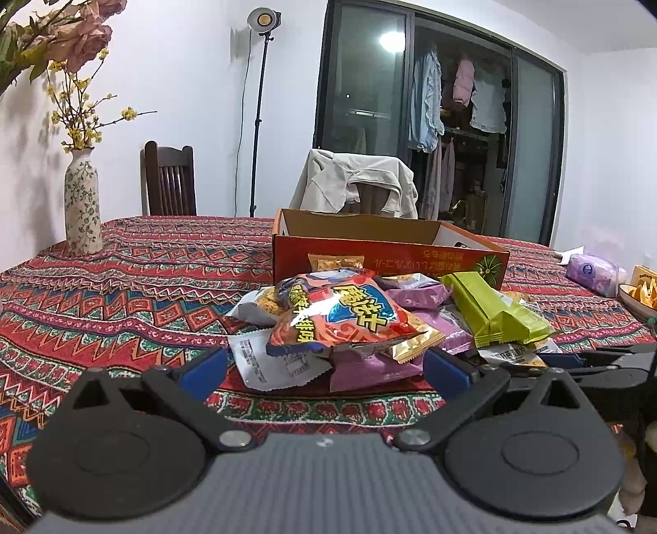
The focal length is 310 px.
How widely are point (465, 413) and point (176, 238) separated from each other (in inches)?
23.98

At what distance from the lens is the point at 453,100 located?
93.07 inches

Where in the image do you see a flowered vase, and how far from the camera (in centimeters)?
[83, 201], 39.5 centimeters

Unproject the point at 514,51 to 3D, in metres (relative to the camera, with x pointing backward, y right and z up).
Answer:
(-1.789, 1.669, 1.975)

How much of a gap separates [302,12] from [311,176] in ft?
4.71

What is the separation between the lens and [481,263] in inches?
14.94

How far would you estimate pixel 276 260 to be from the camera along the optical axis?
34.6 centimetres

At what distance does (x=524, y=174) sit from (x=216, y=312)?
9.339ft

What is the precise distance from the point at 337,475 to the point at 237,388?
16.6cm

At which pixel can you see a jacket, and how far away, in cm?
(352,180), 131.4 cm

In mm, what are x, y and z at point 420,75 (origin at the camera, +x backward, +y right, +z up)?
(-2354, 884, 1865)

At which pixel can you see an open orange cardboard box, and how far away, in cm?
(389, 250), 35.5 cm

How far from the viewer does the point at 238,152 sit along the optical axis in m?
1.77

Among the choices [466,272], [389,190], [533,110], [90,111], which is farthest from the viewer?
[533,110]

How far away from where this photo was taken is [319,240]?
343mm

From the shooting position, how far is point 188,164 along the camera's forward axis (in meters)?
1.14

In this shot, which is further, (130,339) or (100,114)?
(100,114)

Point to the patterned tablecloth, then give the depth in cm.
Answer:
[123, 287], 30.9 cm

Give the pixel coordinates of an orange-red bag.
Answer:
(349, 316)

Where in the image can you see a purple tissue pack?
(591, 272)

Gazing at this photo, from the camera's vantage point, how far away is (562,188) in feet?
7.19

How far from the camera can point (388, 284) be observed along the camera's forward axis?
0.32 m

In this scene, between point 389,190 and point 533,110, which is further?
point 533,110
